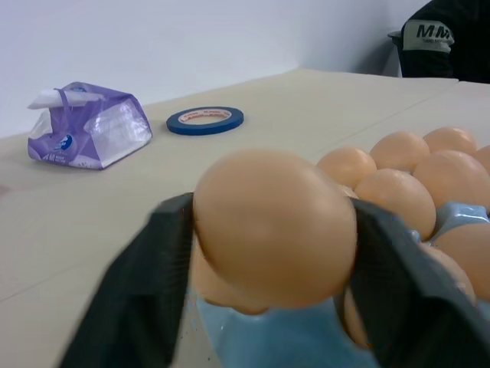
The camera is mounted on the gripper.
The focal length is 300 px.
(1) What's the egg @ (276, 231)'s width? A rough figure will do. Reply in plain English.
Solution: The real-world width of the egg @ (276, 231) is close to 4 cm.
